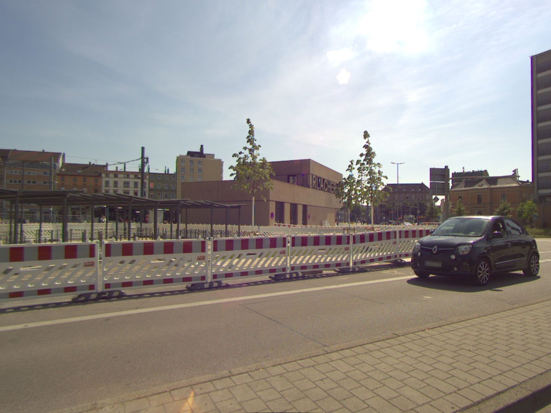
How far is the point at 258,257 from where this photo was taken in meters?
12.7

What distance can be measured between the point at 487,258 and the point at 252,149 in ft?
33.8

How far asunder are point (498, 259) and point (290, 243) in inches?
194

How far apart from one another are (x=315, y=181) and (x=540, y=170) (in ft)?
217

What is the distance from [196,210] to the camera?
3019 centimetres

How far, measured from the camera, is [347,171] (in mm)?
23129

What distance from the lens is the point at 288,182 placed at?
3070cm

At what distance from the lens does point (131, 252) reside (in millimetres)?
6965

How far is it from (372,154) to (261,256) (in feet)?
27.9

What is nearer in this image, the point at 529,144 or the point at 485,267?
the point at 485,267

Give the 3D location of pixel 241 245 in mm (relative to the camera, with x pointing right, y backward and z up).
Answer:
(-810, -8155, -905)

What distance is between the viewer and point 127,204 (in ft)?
48.3

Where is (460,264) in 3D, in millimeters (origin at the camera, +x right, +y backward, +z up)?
(4315, -7768, -1306)

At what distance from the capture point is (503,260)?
7921 millimetres

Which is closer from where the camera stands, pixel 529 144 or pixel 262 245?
pixel 262 245

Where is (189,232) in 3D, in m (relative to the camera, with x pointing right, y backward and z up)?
(-6.55, -26.10, -1.93)

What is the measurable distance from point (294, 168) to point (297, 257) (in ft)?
79.4

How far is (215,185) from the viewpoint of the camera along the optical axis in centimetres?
2933

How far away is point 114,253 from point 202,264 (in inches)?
153

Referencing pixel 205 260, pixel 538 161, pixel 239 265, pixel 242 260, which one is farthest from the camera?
pixel 538 161

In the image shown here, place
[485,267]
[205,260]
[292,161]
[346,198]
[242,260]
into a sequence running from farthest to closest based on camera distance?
1. [292,161]
2. [346,198]
3. [205,260]
4. [242,260]
5. [485,267]

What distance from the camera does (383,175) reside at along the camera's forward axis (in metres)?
17.3

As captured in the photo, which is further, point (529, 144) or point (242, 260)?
point (529, 144)
